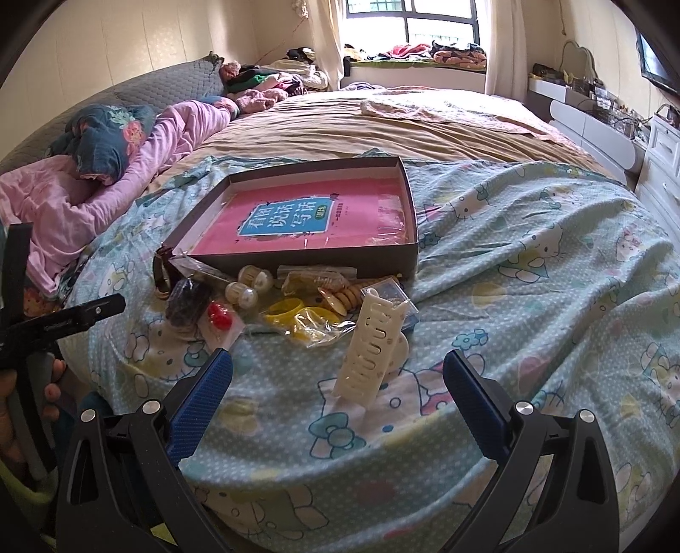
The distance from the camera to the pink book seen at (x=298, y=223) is 32.5 cm.
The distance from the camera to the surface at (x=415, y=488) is 11.3 cm.
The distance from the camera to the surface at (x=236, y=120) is 121.5 cm.
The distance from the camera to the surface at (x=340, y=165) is 38.9 cm.
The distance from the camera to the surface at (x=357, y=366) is 15.7 cm.
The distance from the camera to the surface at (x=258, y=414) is 16.3 cm.
